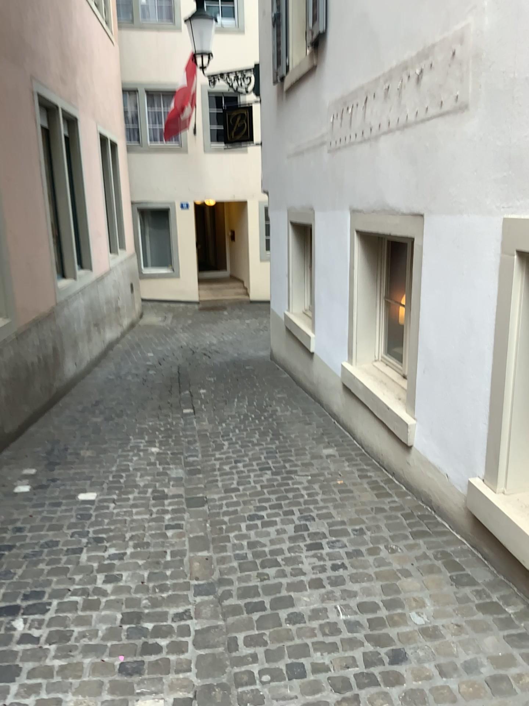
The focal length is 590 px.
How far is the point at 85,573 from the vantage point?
8.72 ft

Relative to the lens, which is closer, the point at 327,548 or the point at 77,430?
the point at 327,548

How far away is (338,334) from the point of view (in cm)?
454

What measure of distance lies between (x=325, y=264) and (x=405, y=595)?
2926mm

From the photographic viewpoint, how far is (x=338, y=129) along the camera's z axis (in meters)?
4.43

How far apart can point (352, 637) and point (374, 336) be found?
8.66ft

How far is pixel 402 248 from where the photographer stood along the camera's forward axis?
4.43 metres

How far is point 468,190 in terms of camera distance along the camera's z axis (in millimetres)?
2613

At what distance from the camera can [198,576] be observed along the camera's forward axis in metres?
2.63

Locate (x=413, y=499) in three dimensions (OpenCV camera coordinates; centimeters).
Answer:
(84, 86, 328)

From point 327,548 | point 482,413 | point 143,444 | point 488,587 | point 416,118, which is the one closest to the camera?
point 488,587

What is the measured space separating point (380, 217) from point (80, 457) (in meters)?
2.73

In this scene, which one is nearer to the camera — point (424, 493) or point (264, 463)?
point (424, 493)

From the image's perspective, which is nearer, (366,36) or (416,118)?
(416,118)

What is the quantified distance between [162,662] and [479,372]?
1.73 meters

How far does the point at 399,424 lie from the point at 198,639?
185 cm

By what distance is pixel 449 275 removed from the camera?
2.87 meters

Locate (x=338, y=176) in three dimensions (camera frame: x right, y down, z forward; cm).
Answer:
(58, -129, 448)

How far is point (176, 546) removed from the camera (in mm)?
2908

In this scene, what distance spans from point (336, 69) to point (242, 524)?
3403mm

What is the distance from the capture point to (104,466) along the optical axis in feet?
13.2

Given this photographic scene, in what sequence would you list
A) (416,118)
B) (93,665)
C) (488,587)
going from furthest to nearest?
1. (416,118)
2. (488,587)
3. (93,665)

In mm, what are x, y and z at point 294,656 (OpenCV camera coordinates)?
(113, 1113, 2102)
